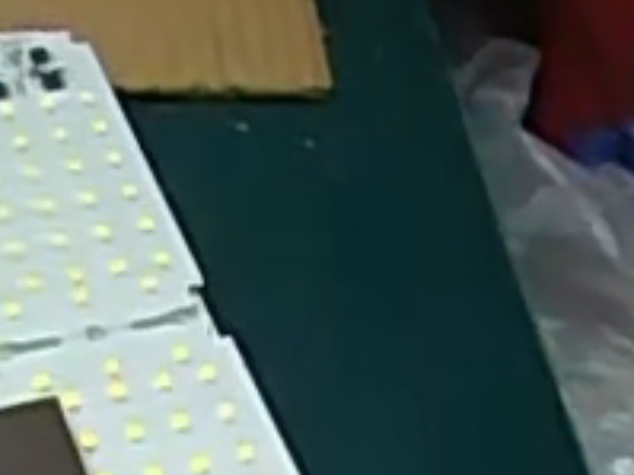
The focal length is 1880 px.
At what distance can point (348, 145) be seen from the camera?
478 mm

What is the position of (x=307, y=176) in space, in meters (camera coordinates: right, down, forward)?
(-0.002, -0.015, 0.468)

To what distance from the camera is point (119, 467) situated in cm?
34.2

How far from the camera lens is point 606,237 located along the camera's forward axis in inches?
28.07

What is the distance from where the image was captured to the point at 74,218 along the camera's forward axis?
0.381 metres

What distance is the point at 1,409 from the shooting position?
33.7 centimetres

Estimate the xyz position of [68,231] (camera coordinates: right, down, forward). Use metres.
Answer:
(-0.050, -0.001, 0.378)

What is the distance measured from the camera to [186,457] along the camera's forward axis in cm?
34.5

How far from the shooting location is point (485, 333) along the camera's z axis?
0.418m

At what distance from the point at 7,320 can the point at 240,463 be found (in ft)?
0.180

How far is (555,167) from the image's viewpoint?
0.730m

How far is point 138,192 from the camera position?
1.281 ft

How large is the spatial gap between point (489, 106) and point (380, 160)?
12.38 inches

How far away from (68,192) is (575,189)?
365mm

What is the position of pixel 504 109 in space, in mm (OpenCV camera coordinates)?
(76, -52, 780)
